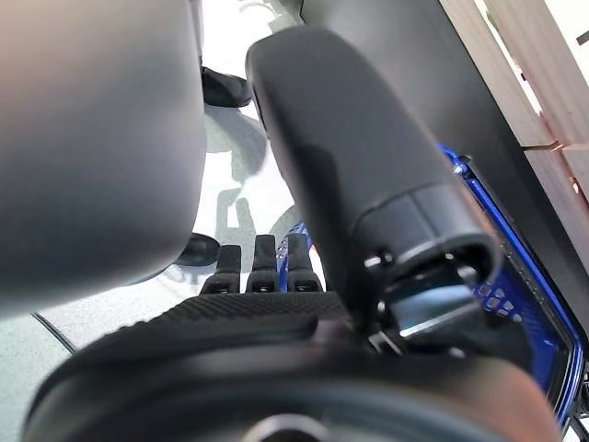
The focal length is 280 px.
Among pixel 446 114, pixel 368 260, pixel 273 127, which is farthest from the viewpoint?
pixel 446 114

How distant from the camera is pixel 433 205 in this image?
0.174ft

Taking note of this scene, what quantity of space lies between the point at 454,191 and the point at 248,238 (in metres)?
0.58

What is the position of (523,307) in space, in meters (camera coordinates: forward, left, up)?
(0.421, -0.348, -0.138)

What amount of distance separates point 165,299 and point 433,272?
62.7cm

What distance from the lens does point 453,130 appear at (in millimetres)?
407

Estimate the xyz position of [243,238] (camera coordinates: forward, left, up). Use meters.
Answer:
(0.619, 0.110, -0.049)

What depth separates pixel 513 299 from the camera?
427 millimetres

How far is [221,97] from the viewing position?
613 mm

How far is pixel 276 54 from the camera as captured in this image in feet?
0.27

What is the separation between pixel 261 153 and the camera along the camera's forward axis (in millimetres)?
636

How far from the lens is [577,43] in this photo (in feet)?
0.73

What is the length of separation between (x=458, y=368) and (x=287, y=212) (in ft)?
1.95

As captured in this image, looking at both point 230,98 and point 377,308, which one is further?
point 230,98

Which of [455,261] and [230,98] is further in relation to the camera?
[230,98]

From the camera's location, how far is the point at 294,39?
0.08 m

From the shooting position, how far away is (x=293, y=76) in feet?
0.25

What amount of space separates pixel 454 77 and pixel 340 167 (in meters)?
0.40

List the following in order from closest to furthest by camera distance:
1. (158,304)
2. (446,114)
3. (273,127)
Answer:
(273,127) → (446,114) → (158,304)

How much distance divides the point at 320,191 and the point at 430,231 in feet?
0.08

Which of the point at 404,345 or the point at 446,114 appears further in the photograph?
the point at 446,114

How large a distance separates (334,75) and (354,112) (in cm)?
1.5

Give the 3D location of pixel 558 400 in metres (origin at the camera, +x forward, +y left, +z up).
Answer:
(0.385, -0.373, -0.260)
